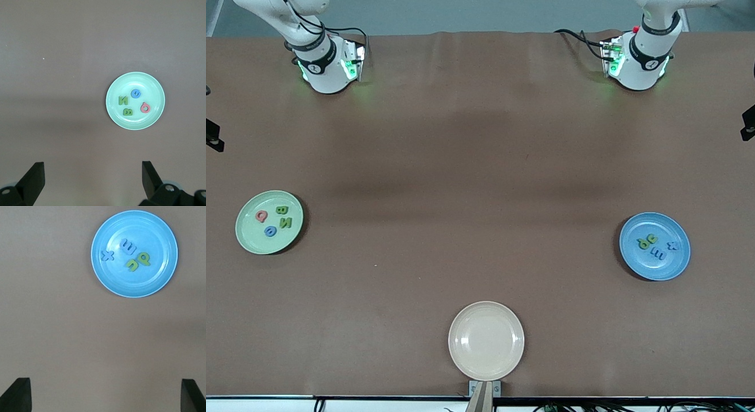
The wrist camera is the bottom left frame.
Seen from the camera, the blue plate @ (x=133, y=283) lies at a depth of 61.4 cm.
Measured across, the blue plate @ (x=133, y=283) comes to 20.2 cm.
